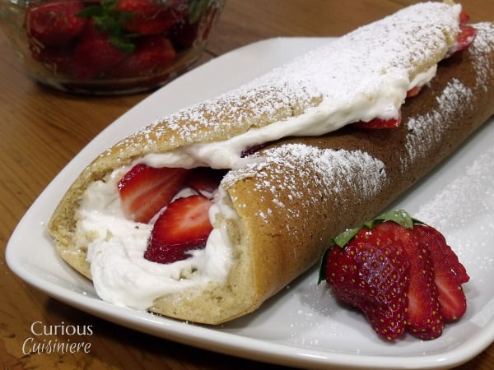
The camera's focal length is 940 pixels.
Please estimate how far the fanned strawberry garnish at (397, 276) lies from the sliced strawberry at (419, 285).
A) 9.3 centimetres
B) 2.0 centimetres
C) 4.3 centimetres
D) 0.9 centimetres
D
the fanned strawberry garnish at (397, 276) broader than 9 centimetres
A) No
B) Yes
A
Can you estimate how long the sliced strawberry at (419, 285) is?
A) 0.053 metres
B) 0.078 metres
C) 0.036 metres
C
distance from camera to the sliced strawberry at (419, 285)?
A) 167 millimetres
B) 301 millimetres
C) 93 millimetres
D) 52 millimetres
B
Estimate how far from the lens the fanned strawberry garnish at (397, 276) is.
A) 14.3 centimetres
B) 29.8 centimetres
B
